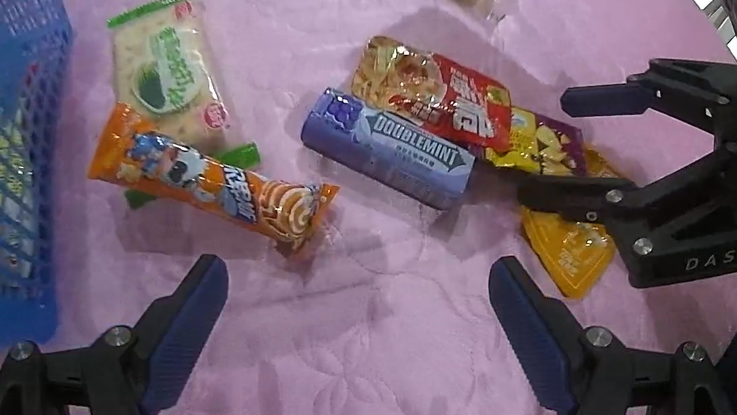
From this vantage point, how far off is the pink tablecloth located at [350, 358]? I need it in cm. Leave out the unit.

14.2

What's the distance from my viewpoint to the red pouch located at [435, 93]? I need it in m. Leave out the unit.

0.184

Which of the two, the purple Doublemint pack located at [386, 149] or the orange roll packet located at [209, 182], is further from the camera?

purple Doublemint pack

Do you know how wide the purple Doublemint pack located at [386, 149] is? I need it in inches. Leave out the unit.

1.2

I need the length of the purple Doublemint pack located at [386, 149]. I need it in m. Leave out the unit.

0.077

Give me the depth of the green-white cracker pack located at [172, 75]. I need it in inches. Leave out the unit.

7.0

